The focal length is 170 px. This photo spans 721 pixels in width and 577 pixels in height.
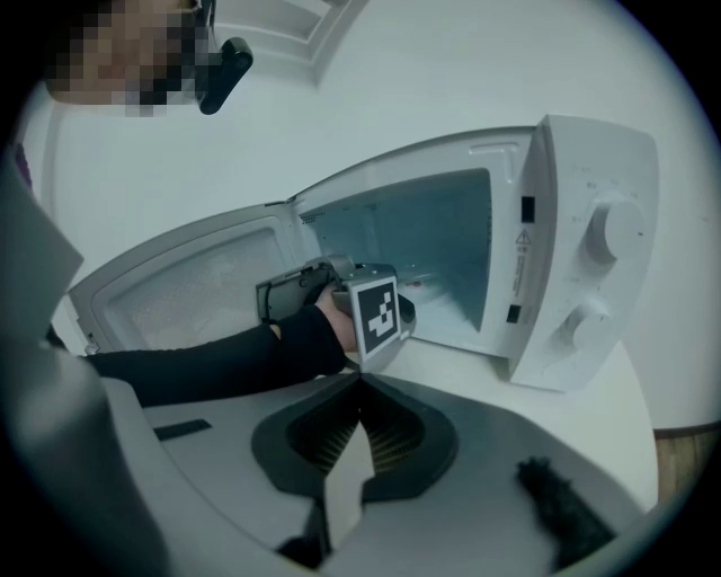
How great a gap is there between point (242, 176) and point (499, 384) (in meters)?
0.708

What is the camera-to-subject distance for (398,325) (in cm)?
13.7

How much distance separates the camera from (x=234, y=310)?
22.3cm

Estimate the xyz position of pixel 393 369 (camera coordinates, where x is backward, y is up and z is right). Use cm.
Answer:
(-22.3, -10.9, 4.3)

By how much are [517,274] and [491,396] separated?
0.454 ft

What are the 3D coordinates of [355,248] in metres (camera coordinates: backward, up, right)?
(-0.432, 0.111, -0.020)

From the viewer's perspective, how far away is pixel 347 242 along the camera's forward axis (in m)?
0.404

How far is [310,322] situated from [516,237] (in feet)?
0.641

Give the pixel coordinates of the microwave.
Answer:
(586, 254)

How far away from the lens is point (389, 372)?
0.220 metres

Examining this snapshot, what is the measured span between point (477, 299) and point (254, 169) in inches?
25.42

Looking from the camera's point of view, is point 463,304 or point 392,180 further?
point 463,304

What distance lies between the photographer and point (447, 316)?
0.755 ft

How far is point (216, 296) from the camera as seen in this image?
0.656 feet

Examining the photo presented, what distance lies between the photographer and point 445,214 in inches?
13.97

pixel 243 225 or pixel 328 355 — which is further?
pixel 243 225

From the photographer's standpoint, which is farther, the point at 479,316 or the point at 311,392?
the point at 479,316

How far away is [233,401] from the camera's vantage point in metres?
0.055

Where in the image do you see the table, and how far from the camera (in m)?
(451, 364), 0.204 m
